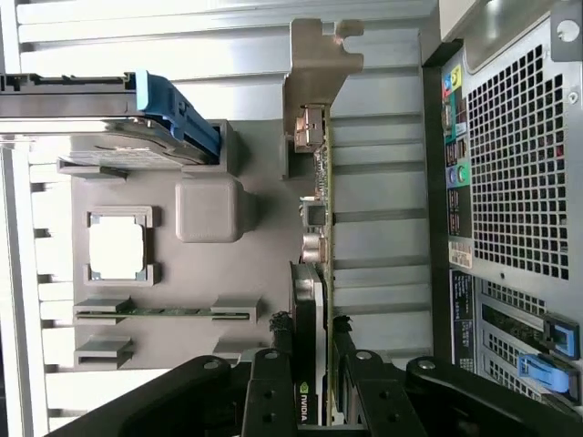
> Give the depth of the surface at (291, 182) relative to the camera. Reply in plain English.
Looking through the camera, the surface at (291, 182) is about 29.7 centimeters away.
> depth from camera for the surface at (534, 35)
Reply in plain English.
The depth of the surface at (534, 35) is 17.2 centimeters.
> How much more distant from the viewpoint is the surface at (481, 25) than the grey holder near (209, 210)? Reply in plain English.
The front-to-back separation from the grey holder near (209, 210) back to the surface at (481, 25) is 5.9 centimeters.
